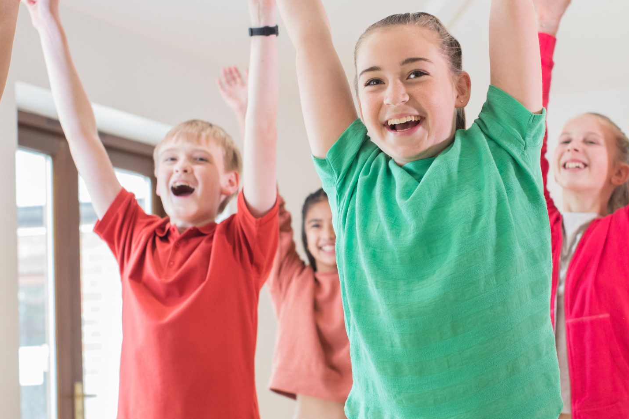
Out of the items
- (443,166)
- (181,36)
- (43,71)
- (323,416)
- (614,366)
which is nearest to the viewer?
(443,166)

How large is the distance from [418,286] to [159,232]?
1.12 m

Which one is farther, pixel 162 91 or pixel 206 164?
pixel 162 91

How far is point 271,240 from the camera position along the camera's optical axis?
207cm

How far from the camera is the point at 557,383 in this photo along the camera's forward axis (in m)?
1.20

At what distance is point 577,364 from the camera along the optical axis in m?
2.02

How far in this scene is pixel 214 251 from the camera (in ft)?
6.66

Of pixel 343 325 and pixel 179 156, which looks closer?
pixel 179 156

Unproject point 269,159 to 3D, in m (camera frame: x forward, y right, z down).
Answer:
(2.00, -0.10, -0.11)

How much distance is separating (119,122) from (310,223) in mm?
1189

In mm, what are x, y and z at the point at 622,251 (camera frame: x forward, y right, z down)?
(2085, 716, 98)

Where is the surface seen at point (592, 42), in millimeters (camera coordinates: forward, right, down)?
(4357, 1350, -814)

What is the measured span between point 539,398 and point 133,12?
2.80 m

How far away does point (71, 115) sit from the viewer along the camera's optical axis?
216cm

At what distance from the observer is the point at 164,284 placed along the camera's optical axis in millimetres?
2042

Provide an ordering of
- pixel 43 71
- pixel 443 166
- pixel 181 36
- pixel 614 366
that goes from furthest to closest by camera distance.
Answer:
1. pixel 181 36
2. pixel 43 71
3. pixel 614 366
4. pixel 443 166

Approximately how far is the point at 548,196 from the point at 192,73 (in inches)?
95.9

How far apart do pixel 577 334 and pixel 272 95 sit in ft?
2.85

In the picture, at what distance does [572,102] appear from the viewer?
4703 mm

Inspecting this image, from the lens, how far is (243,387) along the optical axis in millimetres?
1999

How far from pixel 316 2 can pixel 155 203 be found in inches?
116

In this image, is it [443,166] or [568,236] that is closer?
[443,166]

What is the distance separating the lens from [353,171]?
4.21 ft
